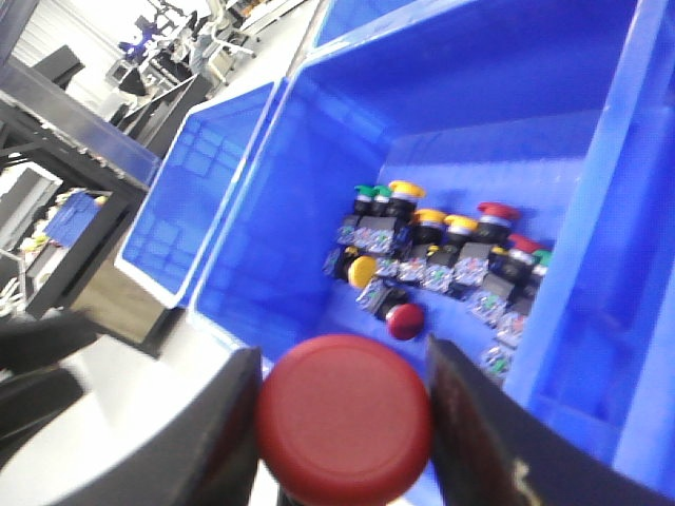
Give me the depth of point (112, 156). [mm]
932 mm
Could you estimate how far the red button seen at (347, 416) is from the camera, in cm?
9.5 cm
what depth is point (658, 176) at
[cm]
24.5 cm
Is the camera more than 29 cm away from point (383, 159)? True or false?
true
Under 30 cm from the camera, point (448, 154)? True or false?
false
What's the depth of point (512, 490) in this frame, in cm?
6.5 cm
